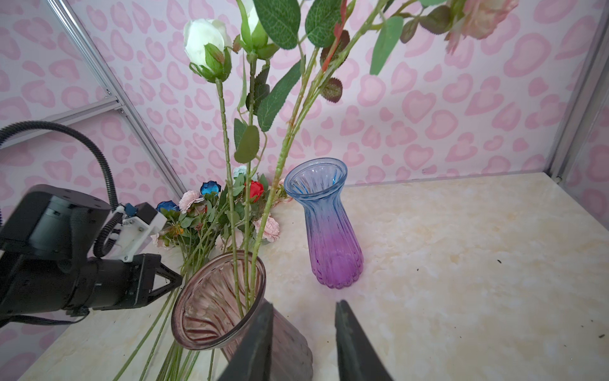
(1) How much up-down offset separates the pink-grey vase located at x=208, y=326 from the TCP's approach line in the tool frame? Roughly is fine.
Solution: down by 0.13 m
(2) Would you say the pink-grey vase located at x=208, y=326 is left or right of the gripper?
Solution: left
(3) If we only count the gripper's forward direction, how far is the pink-grey vase located at x=208, y=326 from the fingertips? Roughly is fine.
Solution: ~0.08 m
